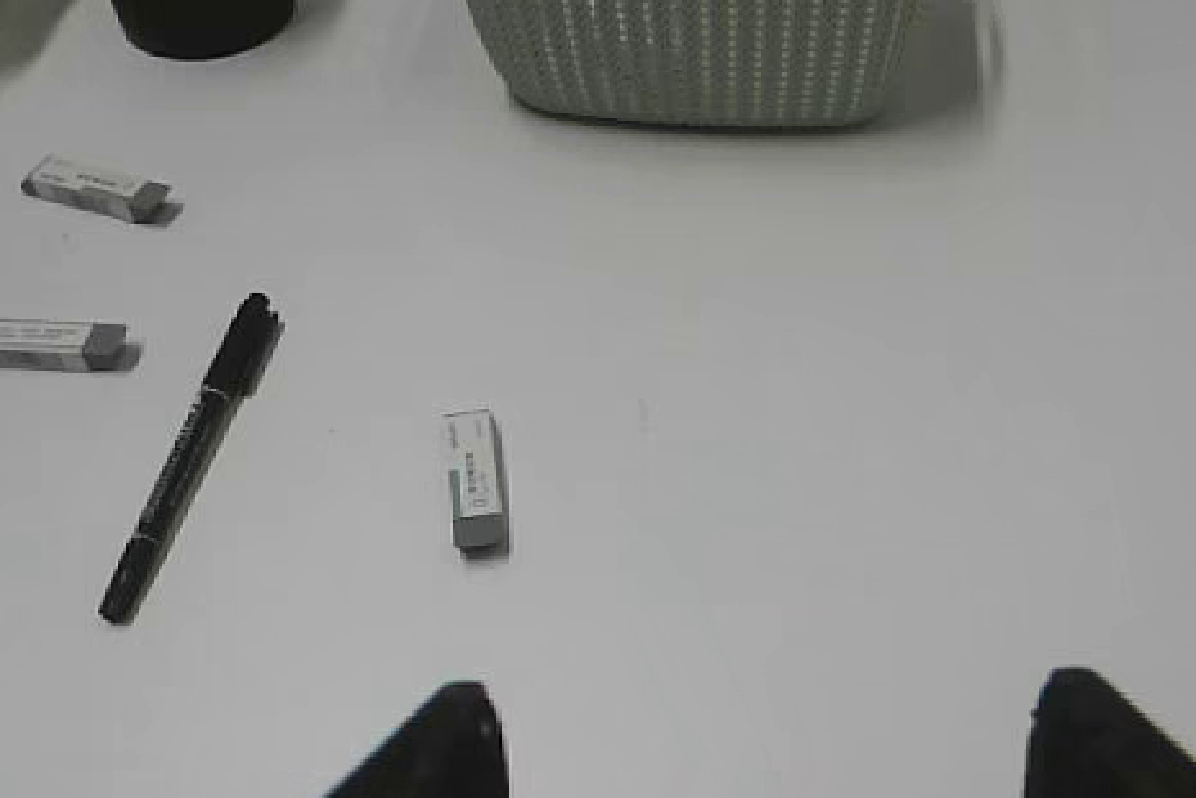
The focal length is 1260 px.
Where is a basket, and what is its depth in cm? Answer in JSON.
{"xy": [623, 34], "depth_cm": 49.9}
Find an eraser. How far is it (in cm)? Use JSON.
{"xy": [70, 184], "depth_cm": 49.2}
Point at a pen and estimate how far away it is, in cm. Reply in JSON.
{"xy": [253, 330], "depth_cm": 45.2}
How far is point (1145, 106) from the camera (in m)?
0.559
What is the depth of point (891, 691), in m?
0.379
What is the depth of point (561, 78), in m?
0.520
